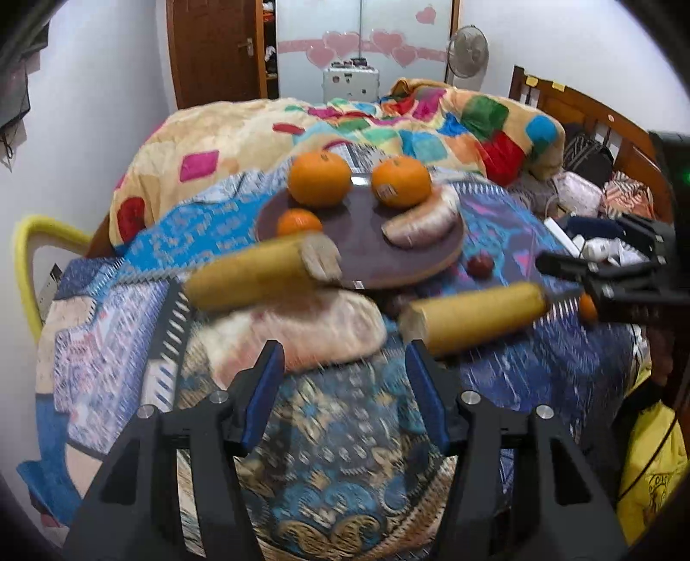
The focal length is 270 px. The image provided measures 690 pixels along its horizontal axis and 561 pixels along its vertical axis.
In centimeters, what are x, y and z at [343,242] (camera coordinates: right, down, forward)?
(-0.2, -3.2, 23.1)

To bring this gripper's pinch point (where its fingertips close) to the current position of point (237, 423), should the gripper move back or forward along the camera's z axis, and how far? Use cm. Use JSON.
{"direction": "back", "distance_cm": 6.5}

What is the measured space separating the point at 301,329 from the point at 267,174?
38.9 centimetres

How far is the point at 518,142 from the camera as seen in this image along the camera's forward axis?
496 millimetres

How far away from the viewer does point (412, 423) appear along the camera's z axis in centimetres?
12.8

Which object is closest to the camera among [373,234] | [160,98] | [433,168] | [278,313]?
[278,313]

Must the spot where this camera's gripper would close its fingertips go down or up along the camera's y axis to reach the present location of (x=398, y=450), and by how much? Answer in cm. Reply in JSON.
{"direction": "down", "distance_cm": 5.5}

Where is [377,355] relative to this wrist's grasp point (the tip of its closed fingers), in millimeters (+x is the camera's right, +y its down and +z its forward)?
(20, 13, 31)

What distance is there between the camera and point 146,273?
21.5cm

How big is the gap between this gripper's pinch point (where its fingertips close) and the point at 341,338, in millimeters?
26

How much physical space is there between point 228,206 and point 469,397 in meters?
0.30

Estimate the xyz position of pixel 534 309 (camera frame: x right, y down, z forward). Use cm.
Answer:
(13.0, 2.1, 14.9)

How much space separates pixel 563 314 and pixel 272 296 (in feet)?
0.79

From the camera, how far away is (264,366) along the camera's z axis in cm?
9.4

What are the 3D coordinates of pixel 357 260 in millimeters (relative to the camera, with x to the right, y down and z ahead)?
(9, -14, 209)

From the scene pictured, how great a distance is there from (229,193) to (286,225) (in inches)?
10.88

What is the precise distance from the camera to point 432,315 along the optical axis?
14.1cm

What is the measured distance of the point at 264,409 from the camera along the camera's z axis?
3.17 inches

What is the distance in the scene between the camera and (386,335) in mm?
163

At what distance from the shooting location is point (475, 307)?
144mm

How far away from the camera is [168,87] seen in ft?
5.18

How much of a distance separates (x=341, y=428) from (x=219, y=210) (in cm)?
26.1

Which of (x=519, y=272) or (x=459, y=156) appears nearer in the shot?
(x=519, y=272)

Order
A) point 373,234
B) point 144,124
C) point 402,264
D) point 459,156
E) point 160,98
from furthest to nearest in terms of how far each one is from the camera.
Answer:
point 160,98, point 144,124, point 459,156, point 373,234, point 402,264

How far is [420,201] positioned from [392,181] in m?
0.04

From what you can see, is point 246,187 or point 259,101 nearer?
point 246,187

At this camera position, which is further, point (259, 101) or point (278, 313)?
point (259, 101)
